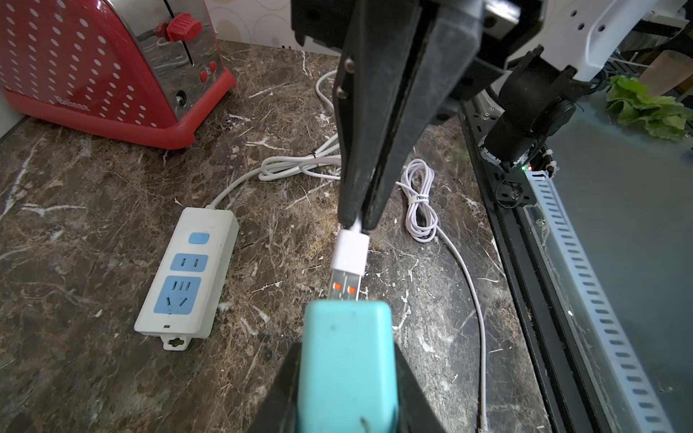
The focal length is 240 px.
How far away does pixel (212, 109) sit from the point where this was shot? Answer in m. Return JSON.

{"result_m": 0.42}

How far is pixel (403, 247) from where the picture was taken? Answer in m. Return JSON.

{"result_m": 0.32}

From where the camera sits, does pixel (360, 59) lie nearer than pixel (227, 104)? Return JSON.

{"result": true}

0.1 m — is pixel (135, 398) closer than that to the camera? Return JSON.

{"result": false}

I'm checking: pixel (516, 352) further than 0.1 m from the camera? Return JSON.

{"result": true}

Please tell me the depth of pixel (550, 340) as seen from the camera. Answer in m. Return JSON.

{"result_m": 0.28}

